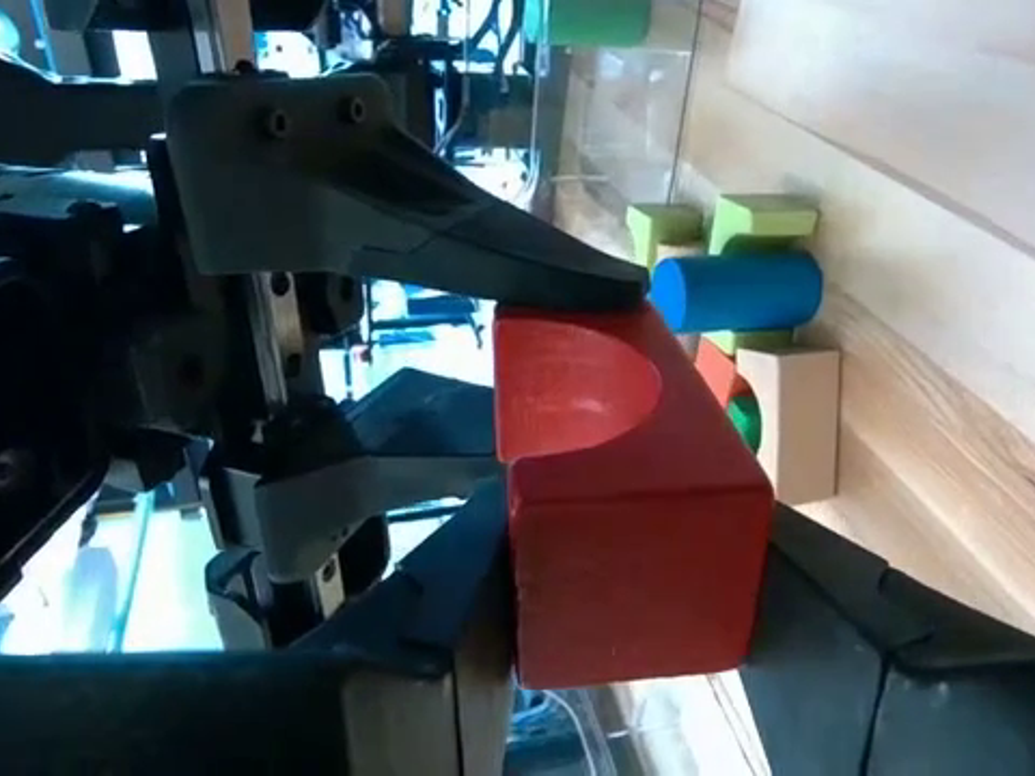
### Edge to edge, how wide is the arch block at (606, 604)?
About 29 millimetres.

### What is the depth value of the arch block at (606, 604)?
About 81 millimetres.

